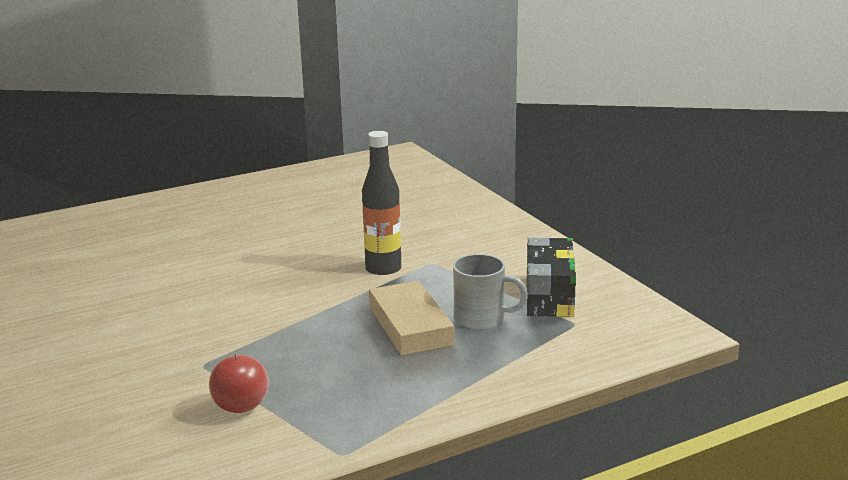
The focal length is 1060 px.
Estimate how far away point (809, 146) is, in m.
4.247
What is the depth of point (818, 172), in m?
3.986
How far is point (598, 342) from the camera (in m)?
1.518
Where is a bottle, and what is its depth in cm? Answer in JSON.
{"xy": [381, 210], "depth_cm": 168.2}
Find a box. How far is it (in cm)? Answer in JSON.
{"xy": [551, 277], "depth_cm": 156.2}
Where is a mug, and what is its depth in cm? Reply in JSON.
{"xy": [482, 292], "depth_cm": 153.6}
